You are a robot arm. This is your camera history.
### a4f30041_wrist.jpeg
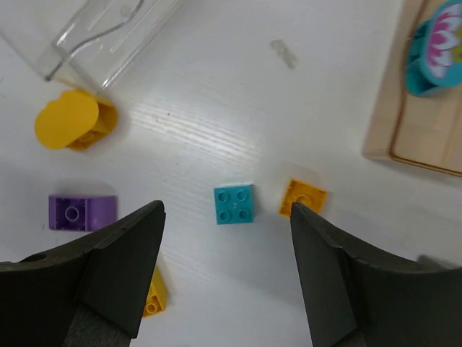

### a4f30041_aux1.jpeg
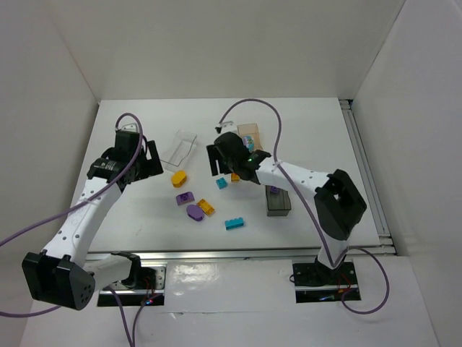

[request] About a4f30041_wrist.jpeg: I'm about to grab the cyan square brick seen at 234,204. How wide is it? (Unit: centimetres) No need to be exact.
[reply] The cyan square brick seen at 234,204: about 3 cm.
